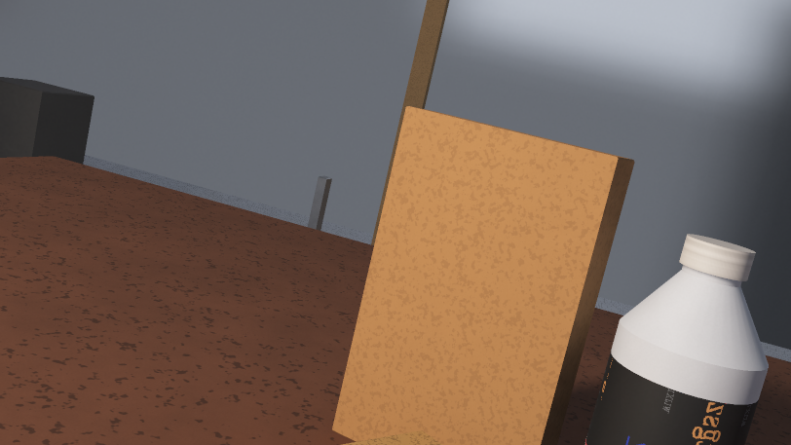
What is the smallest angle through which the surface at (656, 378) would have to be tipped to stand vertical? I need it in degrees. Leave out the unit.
1

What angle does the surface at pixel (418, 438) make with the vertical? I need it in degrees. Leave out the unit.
90

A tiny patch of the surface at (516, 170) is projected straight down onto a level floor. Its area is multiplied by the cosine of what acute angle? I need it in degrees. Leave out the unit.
90

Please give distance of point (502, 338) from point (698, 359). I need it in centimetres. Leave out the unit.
9.3

